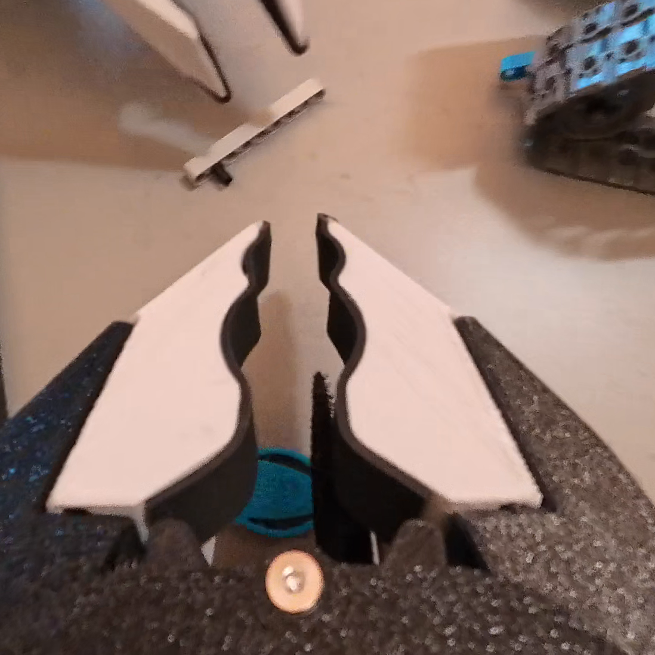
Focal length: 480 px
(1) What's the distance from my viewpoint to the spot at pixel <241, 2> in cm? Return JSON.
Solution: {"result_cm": 21.8}
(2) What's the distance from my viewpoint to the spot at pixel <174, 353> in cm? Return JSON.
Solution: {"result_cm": 8.6}
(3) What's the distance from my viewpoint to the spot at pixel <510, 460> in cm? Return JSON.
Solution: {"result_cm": 7.3}
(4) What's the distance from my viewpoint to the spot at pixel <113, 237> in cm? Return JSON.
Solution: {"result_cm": 18.4}
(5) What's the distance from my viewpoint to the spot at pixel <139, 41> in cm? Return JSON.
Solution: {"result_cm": 20.9}
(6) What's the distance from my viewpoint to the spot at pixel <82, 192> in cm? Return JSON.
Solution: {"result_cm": 18.8}
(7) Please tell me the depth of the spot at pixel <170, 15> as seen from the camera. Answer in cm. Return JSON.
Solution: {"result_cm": 14.3}
